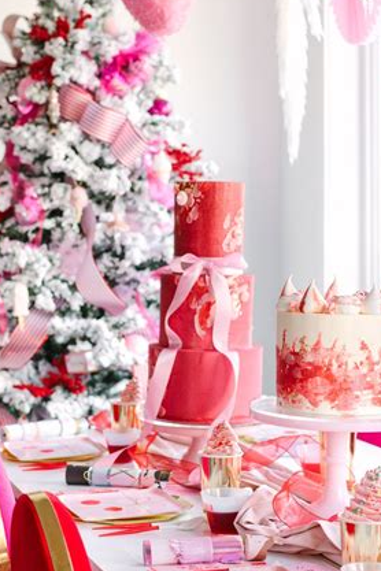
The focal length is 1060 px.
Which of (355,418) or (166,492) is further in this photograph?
(166,492)

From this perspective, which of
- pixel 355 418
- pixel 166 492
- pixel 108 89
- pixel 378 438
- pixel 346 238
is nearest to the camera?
pixel 355 418

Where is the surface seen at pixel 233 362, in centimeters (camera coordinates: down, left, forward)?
(14, -8, 197)

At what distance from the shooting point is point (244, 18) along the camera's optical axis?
4.16 m

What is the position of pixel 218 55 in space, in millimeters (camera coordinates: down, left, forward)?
(-898, -109, 4165)

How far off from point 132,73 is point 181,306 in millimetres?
1382

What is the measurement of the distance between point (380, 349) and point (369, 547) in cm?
38

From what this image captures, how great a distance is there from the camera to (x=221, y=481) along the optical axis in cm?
168

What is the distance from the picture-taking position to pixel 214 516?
161cm

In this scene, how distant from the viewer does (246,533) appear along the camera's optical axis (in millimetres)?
1579

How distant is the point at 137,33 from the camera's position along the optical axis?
3234 millimetres

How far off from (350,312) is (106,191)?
162cm

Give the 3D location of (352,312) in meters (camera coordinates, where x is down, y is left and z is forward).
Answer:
(0.04, -0.25, 1.62)

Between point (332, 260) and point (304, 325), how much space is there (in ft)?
6.96

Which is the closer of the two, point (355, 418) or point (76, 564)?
point (76, 564)

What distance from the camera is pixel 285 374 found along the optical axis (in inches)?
65.3

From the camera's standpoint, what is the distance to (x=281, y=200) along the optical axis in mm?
4115

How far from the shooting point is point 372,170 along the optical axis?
366 centimetres

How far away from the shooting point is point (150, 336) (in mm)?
3311

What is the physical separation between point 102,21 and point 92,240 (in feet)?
2.14

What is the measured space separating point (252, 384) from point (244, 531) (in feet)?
1.58

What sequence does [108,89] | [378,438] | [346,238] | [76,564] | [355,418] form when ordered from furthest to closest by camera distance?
[346,238], [108,89], [378,438], [355,418], [76,564]
